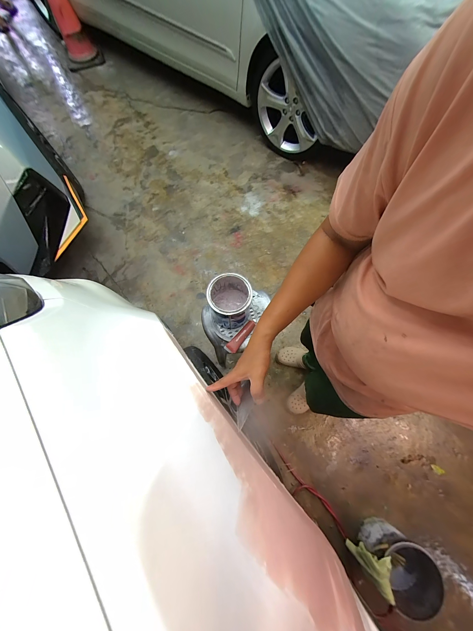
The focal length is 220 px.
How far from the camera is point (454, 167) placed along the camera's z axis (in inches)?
6.99

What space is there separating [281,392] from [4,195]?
1948 mm

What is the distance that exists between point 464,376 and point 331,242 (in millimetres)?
261

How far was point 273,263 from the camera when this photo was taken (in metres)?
1.57

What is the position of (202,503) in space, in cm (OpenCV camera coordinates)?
(-5.1, 28.0, 32.7)

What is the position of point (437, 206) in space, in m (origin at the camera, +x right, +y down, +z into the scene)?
(0.179, -0.097, 0.196)

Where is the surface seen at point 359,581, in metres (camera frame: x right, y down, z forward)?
(0.566, 1.227, 1.013)

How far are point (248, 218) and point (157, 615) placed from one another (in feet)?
5.96

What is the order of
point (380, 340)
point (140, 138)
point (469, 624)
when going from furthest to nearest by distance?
point (140, 138), point (469, 624), point (380, 340)

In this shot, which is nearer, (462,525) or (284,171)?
(462,525)

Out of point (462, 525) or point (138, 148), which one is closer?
point (462, 525)

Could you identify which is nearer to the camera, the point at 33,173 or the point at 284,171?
the point at 33,173

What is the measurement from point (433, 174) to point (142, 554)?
505mm

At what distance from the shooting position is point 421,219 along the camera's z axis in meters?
0.21

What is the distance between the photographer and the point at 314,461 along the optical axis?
3.883ft

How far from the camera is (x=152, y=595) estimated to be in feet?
0.78

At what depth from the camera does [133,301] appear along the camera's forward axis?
5.075ft

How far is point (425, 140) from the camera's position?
186 mm

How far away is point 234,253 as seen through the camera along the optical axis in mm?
1601

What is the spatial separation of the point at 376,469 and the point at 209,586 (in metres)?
1.29

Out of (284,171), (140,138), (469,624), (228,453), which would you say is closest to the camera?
(228,453)

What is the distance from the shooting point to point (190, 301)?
4.912 ft

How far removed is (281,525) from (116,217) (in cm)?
205.1
